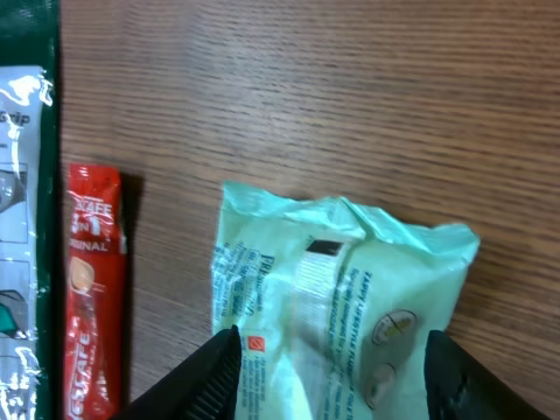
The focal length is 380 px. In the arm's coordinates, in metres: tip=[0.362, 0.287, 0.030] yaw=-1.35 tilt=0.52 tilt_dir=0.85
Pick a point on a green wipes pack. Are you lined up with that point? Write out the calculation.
Green wipes pack: pixel (337, 279)
Spot straight below the gripper: (335, 343)
Error right in the picture ≈ 0.001 m
Error up in the picture ≈ 0.017 m
Picture right, in the arm's axes = (cos(yaw), sin(yaw)) = (cos(-1.35), sin(-1.35)) = (0.219, -0.976)
Picture up, in the arm's axes = (-sin(yaw), cos(yaw)) = (0.976, 0.219)
Move = error right × picture right + error up × picture up = 0.001 × (0.219, -0.976) + 0.017 × (0.976, 0.219) = (0.017, 0.003) m
New position = tip + move = (0.362, 0.287) + (0.017, 0.003) = (0.379, 0.290) m
Distance to move = √(0.017² + 0.003²) = 0.017 m
Lined up (within 0.02 m)? 0.017 < 0.02, so yes
